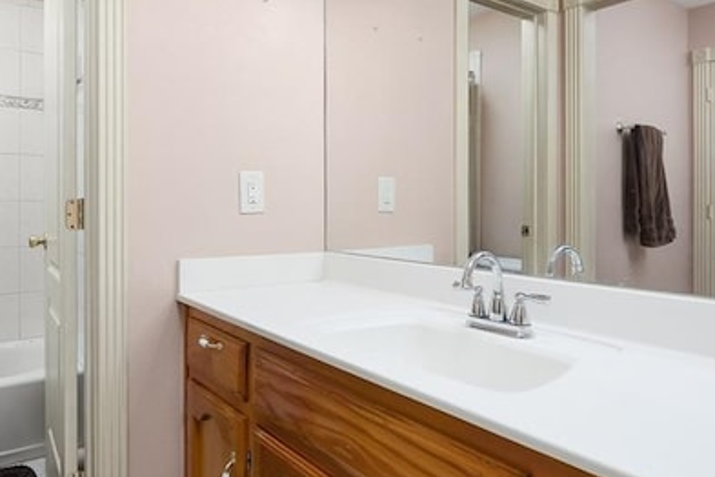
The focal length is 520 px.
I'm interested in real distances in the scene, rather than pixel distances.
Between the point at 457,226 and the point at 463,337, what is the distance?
40cm

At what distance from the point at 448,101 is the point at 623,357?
0.82m

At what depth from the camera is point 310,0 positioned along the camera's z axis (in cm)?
174

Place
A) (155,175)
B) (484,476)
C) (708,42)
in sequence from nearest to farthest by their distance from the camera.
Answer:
1. (484,476)
2. (708,42)
3. (155,175)

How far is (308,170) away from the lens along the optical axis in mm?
1751

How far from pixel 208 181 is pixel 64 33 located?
0.60 meters

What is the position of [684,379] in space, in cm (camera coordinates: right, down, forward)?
(48, 21, 88)

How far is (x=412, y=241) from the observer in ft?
5.29

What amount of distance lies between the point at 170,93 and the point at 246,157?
0.99 feet

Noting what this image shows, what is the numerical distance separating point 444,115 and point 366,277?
535 mm

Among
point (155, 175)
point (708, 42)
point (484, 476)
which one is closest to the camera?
point (484, 476)

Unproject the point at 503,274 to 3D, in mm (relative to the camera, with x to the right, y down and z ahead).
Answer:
(333, 80, 1312)

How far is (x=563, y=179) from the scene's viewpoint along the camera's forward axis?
1.26 meters

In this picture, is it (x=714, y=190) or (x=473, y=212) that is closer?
(x=714, y=190)

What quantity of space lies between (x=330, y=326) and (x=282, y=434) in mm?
239

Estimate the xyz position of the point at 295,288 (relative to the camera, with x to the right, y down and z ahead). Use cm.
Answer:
(-20, 15, 161)

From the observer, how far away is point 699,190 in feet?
3.52

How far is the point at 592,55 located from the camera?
120 cm

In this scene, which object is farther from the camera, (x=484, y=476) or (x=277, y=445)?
(x=277, y=445)

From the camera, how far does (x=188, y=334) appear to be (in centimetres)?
146

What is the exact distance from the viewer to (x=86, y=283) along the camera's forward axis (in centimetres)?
133

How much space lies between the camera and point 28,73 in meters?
2.53

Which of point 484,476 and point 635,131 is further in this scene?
point 635,131
